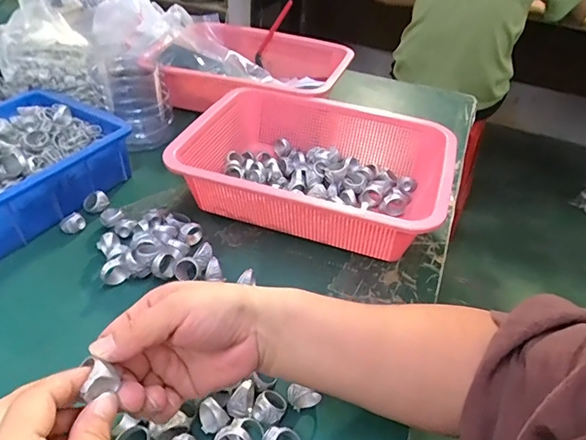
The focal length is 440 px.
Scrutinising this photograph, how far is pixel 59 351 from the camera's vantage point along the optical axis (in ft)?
1.296

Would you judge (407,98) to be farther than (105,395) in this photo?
Yes

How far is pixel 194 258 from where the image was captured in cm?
44.6

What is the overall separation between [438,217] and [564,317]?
0.143 metres

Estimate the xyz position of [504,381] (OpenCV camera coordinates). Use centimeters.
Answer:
(13.9, 10.7, 29.0)

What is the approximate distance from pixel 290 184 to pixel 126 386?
13.13 inches

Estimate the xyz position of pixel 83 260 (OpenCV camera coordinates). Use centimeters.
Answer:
(-21.9, 4.2, 45.9)

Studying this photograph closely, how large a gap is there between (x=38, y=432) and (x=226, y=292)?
0.390 ft

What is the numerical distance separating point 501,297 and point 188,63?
121.8 centimetres

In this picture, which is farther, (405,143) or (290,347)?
(405,143)

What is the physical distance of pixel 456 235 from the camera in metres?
1.717

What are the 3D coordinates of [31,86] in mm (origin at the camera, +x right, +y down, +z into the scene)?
(-346, -176, 582)

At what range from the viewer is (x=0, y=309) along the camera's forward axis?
41.4cm

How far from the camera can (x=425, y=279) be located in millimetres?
467

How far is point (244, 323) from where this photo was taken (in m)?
0.278

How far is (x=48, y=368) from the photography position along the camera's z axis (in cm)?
38.5

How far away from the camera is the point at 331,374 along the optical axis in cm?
30.2

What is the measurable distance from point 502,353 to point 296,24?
72.66 inches

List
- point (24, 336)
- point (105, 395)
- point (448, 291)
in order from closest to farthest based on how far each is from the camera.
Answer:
point (105, 395) → point (24, 336) → point (448, 291)

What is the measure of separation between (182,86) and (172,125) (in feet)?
0.190

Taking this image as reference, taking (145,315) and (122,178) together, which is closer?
(145,315)

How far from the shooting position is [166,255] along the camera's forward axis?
17.40 inches

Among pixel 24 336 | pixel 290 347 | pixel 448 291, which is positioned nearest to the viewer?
pixel 290 347
